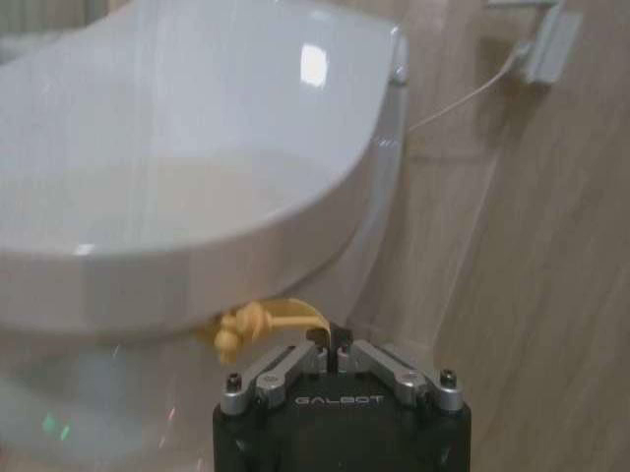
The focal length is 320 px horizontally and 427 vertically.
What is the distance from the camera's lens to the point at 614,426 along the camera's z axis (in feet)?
0.996

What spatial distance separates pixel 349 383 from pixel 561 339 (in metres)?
0.403

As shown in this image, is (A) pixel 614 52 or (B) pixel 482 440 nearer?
(A) pixel 614 52

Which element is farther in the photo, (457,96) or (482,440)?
(457,96)

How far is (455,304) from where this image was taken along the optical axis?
0.760 metres

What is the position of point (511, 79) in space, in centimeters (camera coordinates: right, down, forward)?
(39.2, -24.4, 64.2)

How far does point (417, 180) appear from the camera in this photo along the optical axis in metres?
0.732

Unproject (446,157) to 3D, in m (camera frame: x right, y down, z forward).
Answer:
(0.285, -0.137, 0.707)

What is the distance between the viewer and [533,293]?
480 mm

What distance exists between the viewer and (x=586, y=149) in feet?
1.423

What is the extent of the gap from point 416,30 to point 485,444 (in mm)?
615

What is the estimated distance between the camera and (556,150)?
502 mm

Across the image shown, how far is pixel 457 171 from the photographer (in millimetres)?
706

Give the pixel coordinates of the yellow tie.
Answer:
[266, 319]

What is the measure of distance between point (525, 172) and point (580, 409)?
350 mm

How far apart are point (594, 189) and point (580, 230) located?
0.042 meters

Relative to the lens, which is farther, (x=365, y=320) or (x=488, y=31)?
(x=365, y=320)

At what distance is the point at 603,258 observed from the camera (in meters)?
0.362
